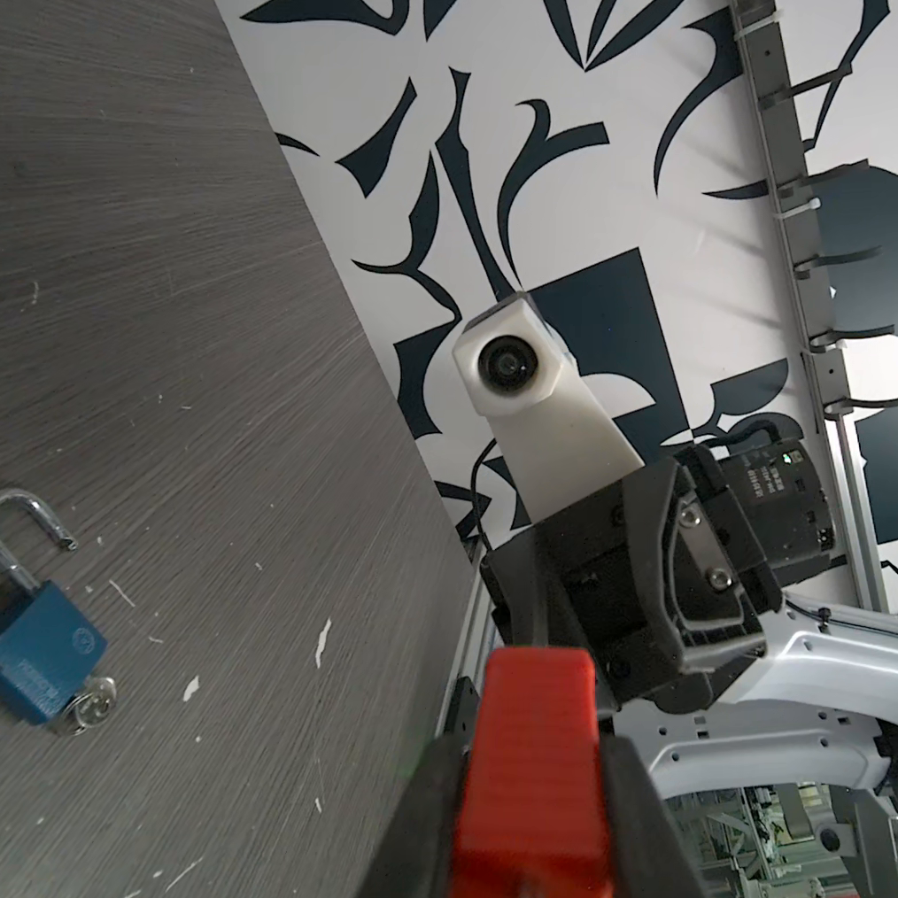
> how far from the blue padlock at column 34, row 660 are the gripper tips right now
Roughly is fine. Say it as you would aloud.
twenty-two centimetres
